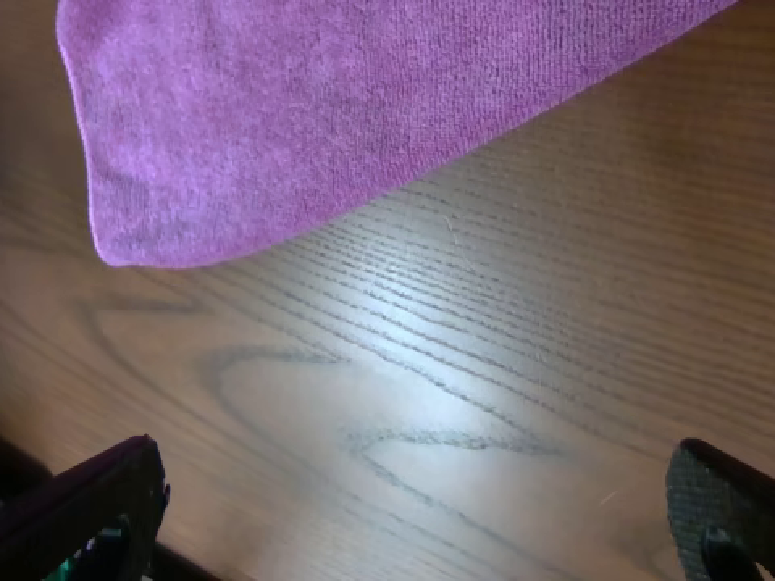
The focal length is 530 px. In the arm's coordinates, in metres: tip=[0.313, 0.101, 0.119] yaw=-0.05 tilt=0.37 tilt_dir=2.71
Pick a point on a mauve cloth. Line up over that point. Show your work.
Mauve cloth: pixel (272, 107)
Going straight down, the gripper lands at: (520, 287)
Error right in the image ≈ -0.111 m
Error up in the image ≈ 0.071 m
Image right, in the arm's axes = (cos(yaw), sin(yaw)) = (cos(-0.05), sin(-0.05)) = (0.999, -0.050)
Image up, in the arm's axes = (-sin(yaw), cos(yaw)) = (0.050, 0.999)
Move = error right × image right + error up × image up = -0.111 × (0.999, -0.050) + 0.071 × (0.050, 0.999) = (-0.107, 0.076) m
Goal = tip + move = (0.313, 0.101) + (-0.107, 0.076) = (0.206, 0.177) m
Length of the move = √((-0.107)² + 0.076²) = 0.131 m
Already lined up (within 0.02 m)? 0.131 ≥ 0.02, so no
